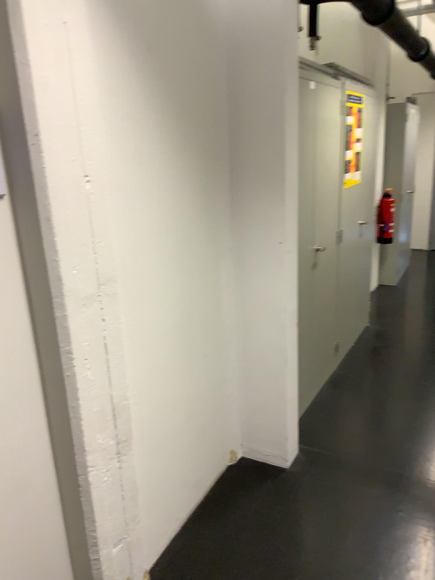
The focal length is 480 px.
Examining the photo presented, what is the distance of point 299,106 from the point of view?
2.44 meters

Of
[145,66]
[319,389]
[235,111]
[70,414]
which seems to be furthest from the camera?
[319,389]

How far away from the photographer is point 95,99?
1402 mm

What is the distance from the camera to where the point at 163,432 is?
1.93 metres

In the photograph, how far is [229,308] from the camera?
2.29 meters

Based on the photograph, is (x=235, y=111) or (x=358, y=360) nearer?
(x=235, y=111)

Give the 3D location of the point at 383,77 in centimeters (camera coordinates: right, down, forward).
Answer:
(166, -207, 482)

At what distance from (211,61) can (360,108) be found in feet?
5.97

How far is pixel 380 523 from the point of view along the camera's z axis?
2033 millimetres

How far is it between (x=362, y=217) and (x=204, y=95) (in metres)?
2.29

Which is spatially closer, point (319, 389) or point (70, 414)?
point (70, 414)

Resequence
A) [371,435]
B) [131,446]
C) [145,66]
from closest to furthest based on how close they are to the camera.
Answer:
[145,66] < [131,446] < [371,435]

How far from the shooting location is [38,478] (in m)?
1.48

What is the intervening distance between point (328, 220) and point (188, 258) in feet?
4.46

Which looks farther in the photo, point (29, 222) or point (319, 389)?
point (319, 389)

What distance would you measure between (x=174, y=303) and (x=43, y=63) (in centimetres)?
99

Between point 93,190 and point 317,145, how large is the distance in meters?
1.68

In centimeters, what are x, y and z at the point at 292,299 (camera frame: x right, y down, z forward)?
(35, 7, 223)

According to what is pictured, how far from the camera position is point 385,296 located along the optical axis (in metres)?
4.94

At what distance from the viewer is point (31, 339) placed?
1.41 m

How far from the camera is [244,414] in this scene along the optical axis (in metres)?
2.45

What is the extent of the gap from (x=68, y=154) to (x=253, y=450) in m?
1.77

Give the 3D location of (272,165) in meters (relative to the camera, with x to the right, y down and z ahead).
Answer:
(0.23, -0.50, 2.04)
